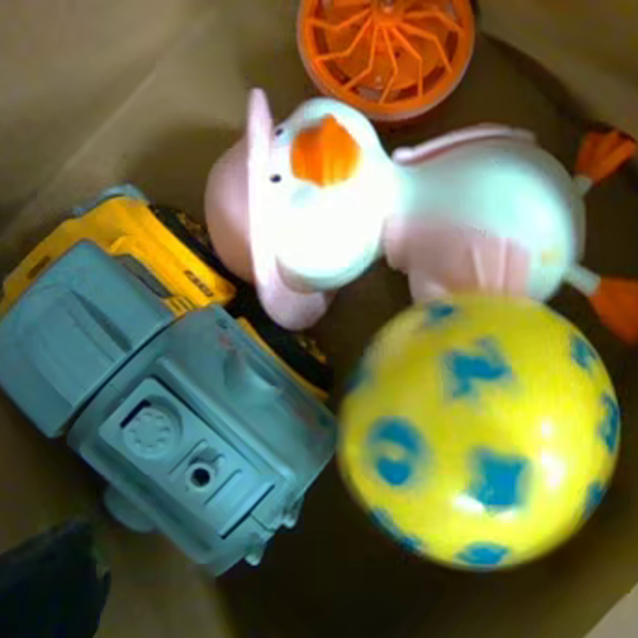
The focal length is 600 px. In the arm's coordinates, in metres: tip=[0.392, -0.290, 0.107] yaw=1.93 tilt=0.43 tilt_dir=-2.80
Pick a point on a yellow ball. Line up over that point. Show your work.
Yellow ball: pixel (481, 410)
Spot straight below the gripper: (391, 490)
Error right in the picture ≈ 0.018 m
Error up in the picture ≈ 0.018 m
Picture right, in the arm's axes = (cos(yaw), sin(yaw)) = (cos(1.93), sin(1.93)) = (-0.352, 0.936)
Picture up, in the arm's axes = (-sin(yaw), cos(yaw)) = (-0.936, -0.352)
Move = error right × picture right + error up × picture up = 0.018 × (-0.352, 0.936) + 0.018 × (-0.936, -0.352) = (-0.023, 0.011) m
Goal = tip + move = (0.392, -0.290) + (-0.023, 0.011) = (0.369, -0.279) m
Distance to move = √((-0.023)² + 0.011²) = 0.025 m
Already lined up (within 0.02 m)? 0.025 ≥ 0.02, so no
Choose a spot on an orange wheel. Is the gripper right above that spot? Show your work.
Orange wheel: pixel (382, 47)
Spot straight below the gripper: (391, 490)
Error right in the picture ≈ -0.002 m
Error up in the picture ≈ 0.113 m
Picture right, in the arm's axes = (cos(yaw), sin(yaw)) = (cos(1.93), sin(1.93)) = (-0.352, 0.936)
Picture up, in the arm's axes = (-sin(yaw), cos(yaw)) = (-0.936, -0.352)
Move = error right × picture right + error up × picture up = -0.002 × (-0.352, 0.936) + 0.113 × (-0.936, -0.352) = (-0.105, -0.042) m
Goal = tip + move = (0.392, -0.290) + (-0.105, -0.042) = (0.287, -0.332) m
Distance to move = √((-0.105)² + (-0.042)²) = 0.113 m
Lined up (within 0.02 m)? 0.113 ≥ 0.02, so no
